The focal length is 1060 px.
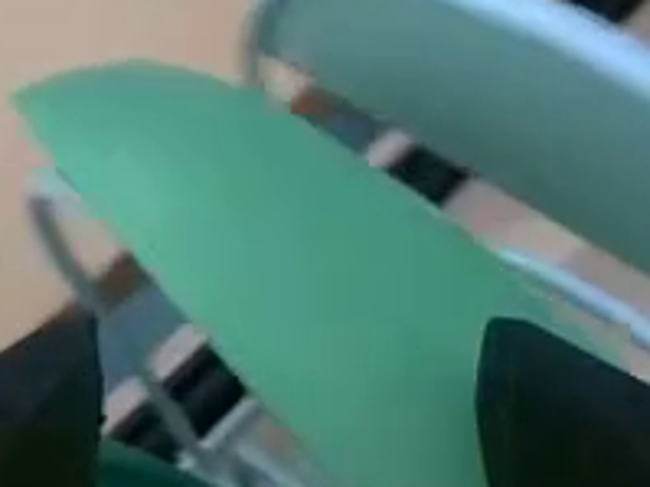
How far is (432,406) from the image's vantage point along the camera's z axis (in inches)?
4.51

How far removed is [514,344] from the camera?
0.333 ft

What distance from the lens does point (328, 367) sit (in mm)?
115

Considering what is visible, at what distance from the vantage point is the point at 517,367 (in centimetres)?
9.9

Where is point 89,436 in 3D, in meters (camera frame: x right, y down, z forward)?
(-0.022, 0.017, 0.095)

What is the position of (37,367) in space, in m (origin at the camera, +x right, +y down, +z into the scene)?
(-0.025, 0.011, 0.090)

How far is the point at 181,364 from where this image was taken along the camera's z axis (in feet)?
1.32

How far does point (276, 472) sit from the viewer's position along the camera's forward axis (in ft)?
1.23

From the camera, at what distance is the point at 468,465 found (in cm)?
11.2

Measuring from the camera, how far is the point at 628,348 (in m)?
0.39

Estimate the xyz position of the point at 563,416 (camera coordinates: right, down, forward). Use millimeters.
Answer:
(18, 14, 89)

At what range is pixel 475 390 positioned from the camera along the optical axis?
4.52 inches
